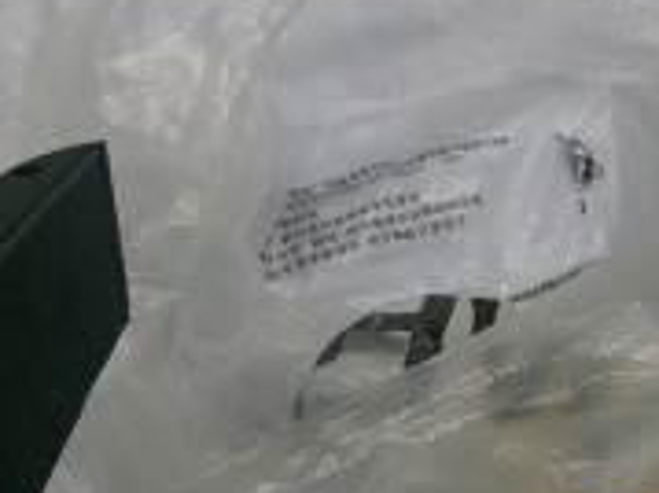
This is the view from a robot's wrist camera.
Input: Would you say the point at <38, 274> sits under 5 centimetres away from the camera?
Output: no
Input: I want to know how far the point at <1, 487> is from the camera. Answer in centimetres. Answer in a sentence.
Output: The point at <1, 487> appears at a camera distance of 7.9 centimetres.
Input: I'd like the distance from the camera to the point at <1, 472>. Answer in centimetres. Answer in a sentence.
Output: In camera coordinates, the point at <1, 472> has a depth of 7.9 centimetres.
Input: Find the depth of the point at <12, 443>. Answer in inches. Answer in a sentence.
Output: In this image, the depth of the point at <12, 443> is roughly 3.2 inches.
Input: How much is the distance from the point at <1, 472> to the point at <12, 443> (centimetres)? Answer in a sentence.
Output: The actual distance between the point at <1, 472> and the point at <12, 443> is close to 0.3 centimetres.
